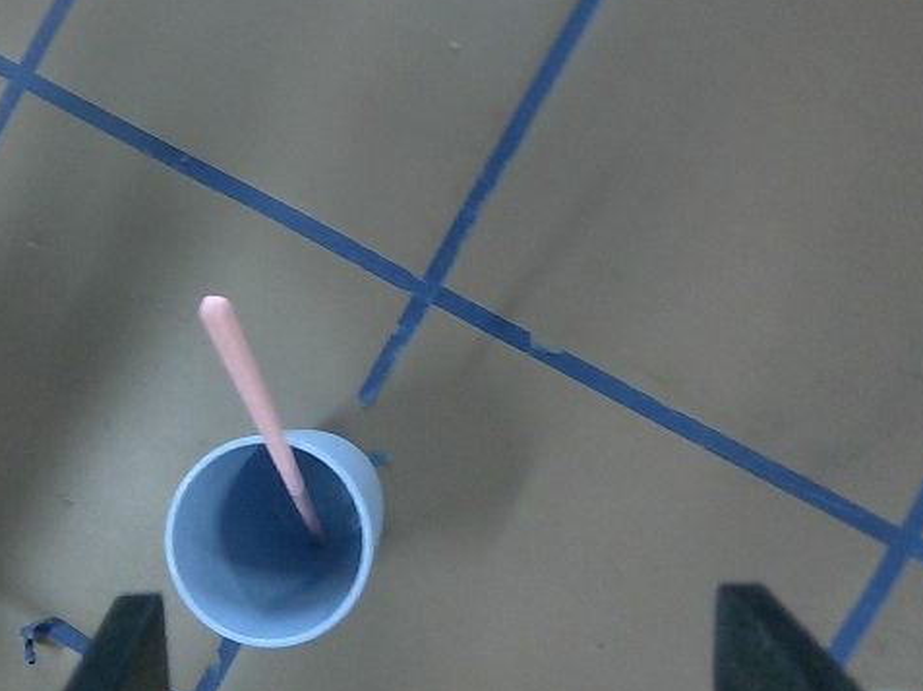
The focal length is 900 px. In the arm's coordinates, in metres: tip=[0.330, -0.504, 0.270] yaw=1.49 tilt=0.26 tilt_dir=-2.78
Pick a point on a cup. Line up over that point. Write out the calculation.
Cup: pixel (250, 571)
Spot straight below the gripper: (463, 473)
Offset right in the picture: about -0.092 m
Offset up in the picture: about -0.037 m
Picture right, in the arm's axes = (cos(yaw), sin(yaw)) = (cos(1.49), sin(1.49)) = (0.081, 0.997)
Picture up, in the arm's axes = (-sin(yaw), cos(yaw)) = (-0.997, 0.081)
Move = offset right * picture right + offset up * picture up = -0.092 * (0.081, 0.997) + (-0.037) * (-0.997, 0.081) = (0.029, -0.095) m
Goal = tip + move = (0.330, -0.504) + (0.029, -0.095) = (0.359, -0.599) m
Distance to move = sqrt(0.029^2 + (-0.095)^2) = 0.099 m
Lined up before moving (within 0.02 m)? 0.099 >= 0.02, so no
